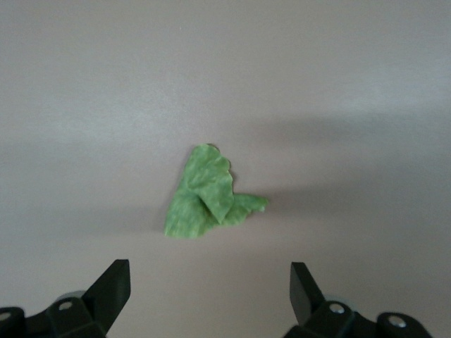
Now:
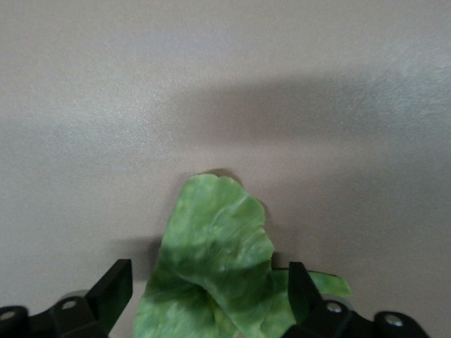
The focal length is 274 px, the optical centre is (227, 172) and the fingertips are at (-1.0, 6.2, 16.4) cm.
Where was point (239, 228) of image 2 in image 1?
[217, 170]
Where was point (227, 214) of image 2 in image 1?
[212, 163]
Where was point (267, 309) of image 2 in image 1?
[228, 209]
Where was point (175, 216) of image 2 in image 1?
[188, 163]
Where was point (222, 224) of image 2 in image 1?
[209, 168]
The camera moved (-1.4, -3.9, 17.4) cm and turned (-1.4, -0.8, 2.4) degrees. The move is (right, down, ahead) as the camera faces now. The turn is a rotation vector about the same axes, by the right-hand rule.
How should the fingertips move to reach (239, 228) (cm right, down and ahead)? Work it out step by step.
Same point in image 1: (217, 170)
Lens distortion: small
Corrected for the turn = (217, 170) rotated by (1.4, 0.8, -2.4) degrees = (221, 164)
Disparity in y = 164 - 228 = -64 px
Pixels from centre = 164 - 172 = -8 px
Depth = (focal length * move down - pixels from centre * move ahead) / disparity = (274 * (-3.9) - (-8) * 17.4) / (-64) = (-1068.6 - (-139.2)) / (-64) = -929.4 / (-64) = 14.5 cm
Right of the camera = (x - centre x) * depth / focal length = (239 - 227) * 14.5 / 274 = 0.6 cm
Down from the camera = (y - centre y) * depth / focal length = (228 - 172) * 14.5 / 274 = 3.0 cm
From the fingertips = (right, down, depth) - fingertips = (0.6, 3.0, 14.5) - (-1.0, 6.2, 16.4) = (1.6, -3.2, -1.9) cm
Is that point where the fingertips would close? no
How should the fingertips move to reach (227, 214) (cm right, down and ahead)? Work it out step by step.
Same point in image 1: (212, 163)
Lens distortion: small
Corrected for the turn = (212, 163) rotated by (1.4, 0.8, -2.4) degrees = (215, 157)
Disparity in y = 157 - 214 = -57 px
Pixels from centre = 157 - 172 = -15 px
Depth = (focal length * move down - pixels from centre * move ahead) / disparity = (274 * (-3.9) - (-15) * 17.4) / (-57) = (-1068.6 - (-261)) / (-57) = -807.6 / (-57) = 14.2 cm
Right of the camera = (x - centre x) * depth / focal length = (227 - 227) * 14.2 / 274 = 0.0 cm
Down from the camera = (y - centre y) * depth / focal length = (214 - 172) * 14.2 / 274 = 2.2 cm
From the fingertips = (right, down, depth) - fingertips = (0.0, 2.2, 14.2) - (-1.0, 6.2, 16.4) = (1.0, -4.0, -2.2) cm
Is that point where the fingertips would close? no
